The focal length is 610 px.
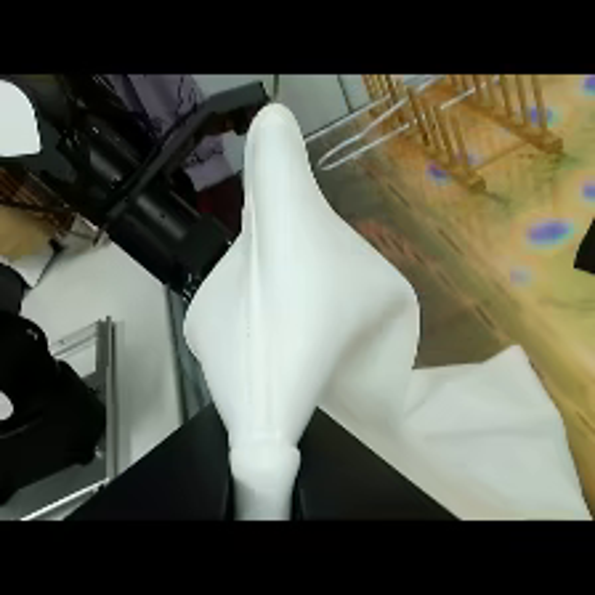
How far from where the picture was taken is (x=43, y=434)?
63.5 cm

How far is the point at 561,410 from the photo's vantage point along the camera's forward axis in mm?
505

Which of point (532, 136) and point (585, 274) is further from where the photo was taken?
point (532, 136)

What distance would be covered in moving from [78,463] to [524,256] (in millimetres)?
546

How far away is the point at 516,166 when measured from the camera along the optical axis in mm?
804

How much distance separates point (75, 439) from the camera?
663 millimetres

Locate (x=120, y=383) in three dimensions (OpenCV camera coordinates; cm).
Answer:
(-17.8, 7.0, 79.0)

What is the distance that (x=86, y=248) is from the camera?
3.897ft

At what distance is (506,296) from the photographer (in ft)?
2.088

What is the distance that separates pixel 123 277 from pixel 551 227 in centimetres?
64.6

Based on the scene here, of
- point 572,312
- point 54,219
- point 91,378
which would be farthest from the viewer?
point 54,219

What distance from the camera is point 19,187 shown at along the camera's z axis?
1145mm

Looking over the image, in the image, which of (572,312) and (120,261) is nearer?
(572,312)

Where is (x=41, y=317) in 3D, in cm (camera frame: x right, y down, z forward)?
(-37.1, -2.1, 104.1)

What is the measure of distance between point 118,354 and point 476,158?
0.574 meters

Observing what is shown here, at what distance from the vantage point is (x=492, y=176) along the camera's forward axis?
810 millimetres

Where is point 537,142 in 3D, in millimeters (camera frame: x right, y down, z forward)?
(376, -253, 821)

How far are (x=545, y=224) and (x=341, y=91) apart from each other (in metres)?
0.675

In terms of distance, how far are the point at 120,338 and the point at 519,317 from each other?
0.531 m

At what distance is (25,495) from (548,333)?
565 mm

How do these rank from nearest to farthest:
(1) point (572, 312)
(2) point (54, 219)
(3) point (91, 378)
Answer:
(1) point (572, 312) → (3) point (91, 378) → (2) point (54, 219)

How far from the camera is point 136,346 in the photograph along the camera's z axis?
33.03 inches

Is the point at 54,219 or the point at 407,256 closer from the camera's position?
the point at 407,256
